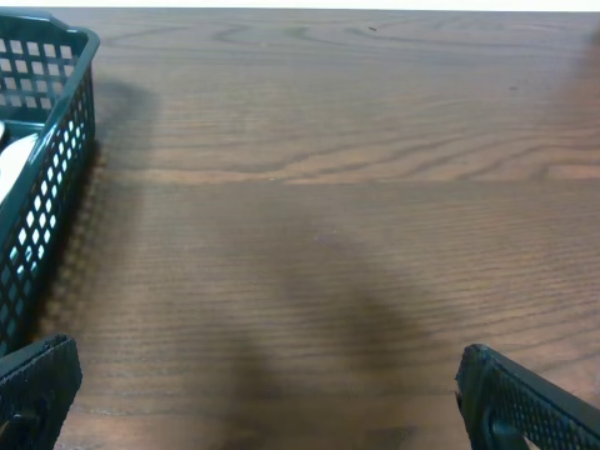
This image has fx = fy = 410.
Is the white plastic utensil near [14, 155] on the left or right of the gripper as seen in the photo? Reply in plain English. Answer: Compared with the jaws, the white plastic utensil near [14, 155] is off to the left.
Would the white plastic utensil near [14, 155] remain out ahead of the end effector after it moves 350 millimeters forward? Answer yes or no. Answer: No
